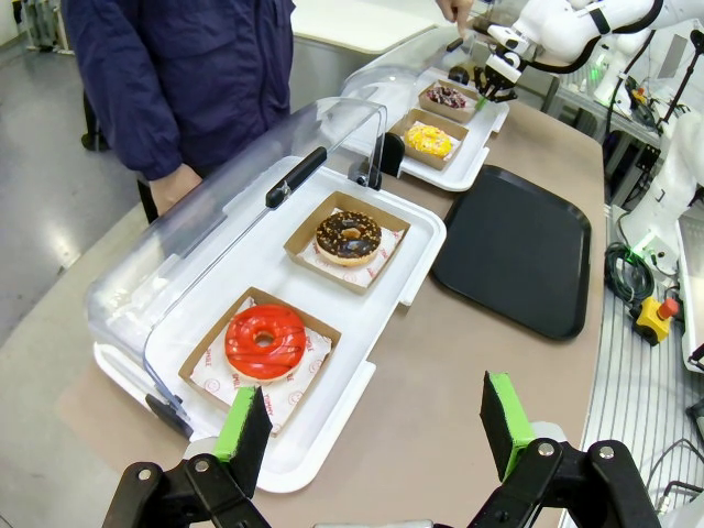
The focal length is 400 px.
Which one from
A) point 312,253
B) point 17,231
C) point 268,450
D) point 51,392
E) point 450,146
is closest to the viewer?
point 268,450

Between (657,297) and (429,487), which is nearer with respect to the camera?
(429,487)

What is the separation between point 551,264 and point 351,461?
46.3 centimetres

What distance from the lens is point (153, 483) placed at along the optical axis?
8.5cm

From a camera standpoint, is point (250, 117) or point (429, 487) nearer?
point (429, 487)

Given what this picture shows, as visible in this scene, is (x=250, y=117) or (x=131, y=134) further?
(x=250, y=117)

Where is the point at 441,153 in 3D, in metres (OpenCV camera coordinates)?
(0.154, -0.248, 0.710)

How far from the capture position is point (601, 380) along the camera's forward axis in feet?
2.108

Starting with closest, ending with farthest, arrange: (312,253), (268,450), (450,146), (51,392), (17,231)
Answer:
1. (268,450)
2. (312,253)
3. (450,146)
4. (51,392)
5. (17,231)

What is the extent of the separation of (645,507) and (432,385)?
411 millimetres

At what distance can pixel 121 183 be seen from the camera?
5.824 feet

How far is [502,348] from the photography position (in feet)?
1.690

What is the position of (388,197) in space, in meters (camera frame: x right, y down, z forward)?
(0.046, -0.140, 0.624)

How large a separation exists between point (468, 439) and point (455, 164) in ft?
1.700

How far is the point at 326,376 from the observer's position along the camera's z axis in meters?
0.455

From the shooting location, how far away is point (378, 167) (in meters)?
0.578

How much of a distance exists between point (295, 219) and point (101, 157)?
6.509 feet

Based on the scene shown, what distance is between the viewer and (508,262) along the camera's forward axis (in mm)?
614

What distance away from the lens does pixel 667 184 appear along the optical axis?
738mm

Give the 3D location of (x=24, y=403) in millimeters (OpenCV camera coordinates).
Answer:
(-1208, 426, 1018)

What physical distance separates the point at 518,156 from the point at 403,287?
50.4cm

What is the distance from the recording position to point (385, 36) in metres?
1.157

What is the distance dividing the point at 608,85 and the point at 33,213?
2.757 metres
